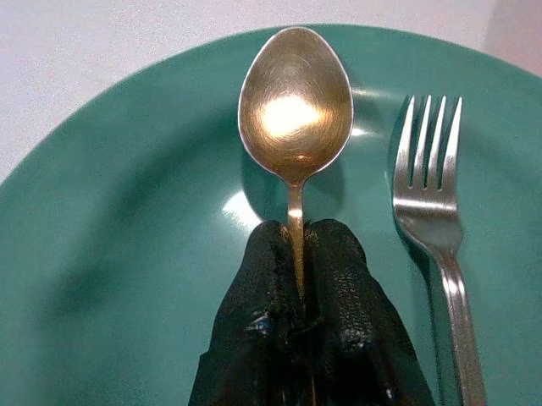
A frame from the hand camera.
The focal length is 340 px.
(1) What is the Euclidean distance between the point at (472, 340) and the gold spoon at (295, 101)?
Solution: About 8.6 centimeters
(2) Depth of the point at (204, 225) from the viewer?
Solution: About 11.2 centimeters
(3) Where in the image do you see the teal plate, and how far from the camera (in cm)?
Solution: (101, 278), 10.1 centimeters
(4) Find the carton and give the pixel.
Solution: This image doesn't seem to have a carton in it.
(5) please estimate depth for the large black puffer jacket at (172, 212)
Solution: This image doesn't seem to have a large black puffer jacket in it.
